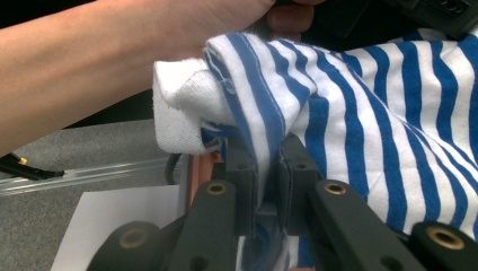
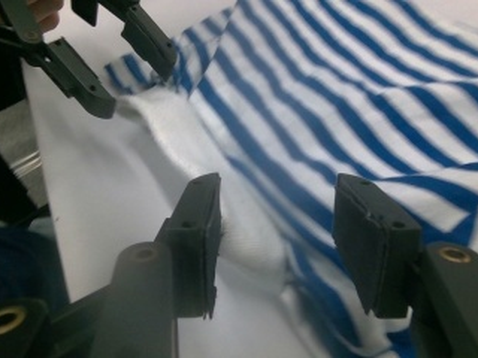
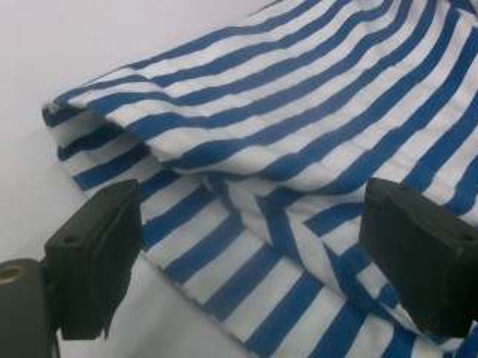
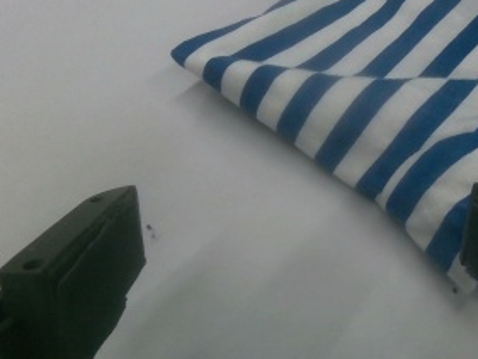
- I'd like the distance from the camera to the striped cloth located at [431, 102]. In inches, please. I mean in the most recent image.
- About 5.2in.
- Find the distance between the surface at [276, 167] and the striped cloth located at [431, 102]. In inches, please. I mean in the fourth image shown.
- Best guess: 2.5in.
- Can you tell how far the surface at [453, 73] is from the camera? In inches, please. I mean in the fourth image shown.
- About 6.5in.
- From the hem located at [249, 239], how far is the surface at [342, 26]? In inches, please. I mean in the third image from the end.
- Close to 7.6in.
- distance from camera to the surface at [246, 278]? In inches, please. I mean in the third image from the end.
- The camera is 5.5in from the surface at [246, 278].
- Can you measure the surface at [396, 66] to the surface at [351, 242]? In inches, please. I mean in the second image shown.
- I'd say 6.5in.
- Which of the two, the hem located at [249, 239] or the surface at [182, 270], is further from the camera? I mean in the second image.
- I'd go with the hem located at [249, 239].
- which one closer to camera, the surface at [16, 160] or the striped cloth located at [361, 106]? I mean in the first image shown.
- I'd say the striped cloth located at [361, 106].
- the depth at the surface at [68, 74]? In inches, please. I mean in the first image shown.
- 6.6in.
